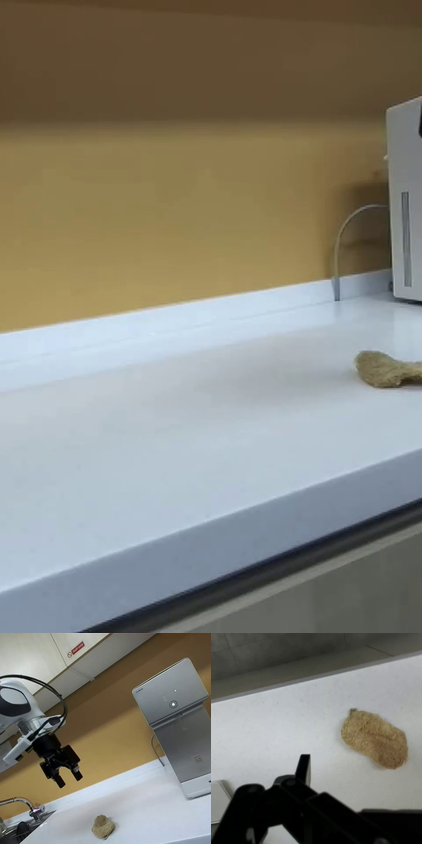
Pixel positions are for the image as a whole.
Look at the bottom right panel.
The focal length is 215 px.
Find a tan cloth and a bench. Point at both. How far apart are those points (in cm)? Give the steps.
Tan cloth: at (375, 739), depth ≈ 37.1 cm
Bench: at (257, 735), depth ≈ 39.0 cm
Difference across the image ≈ 20.9 cm
Depth difference = 39.0 - 37.1 = 1.9 cm
Distance = √(difference across the image² + depth difference²) = √(20.9² + 1.9²) = 21.0 cm
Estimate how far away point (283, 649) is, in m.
1.159
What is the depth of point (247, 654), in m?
1.174
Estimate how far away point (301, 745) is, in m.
0.396
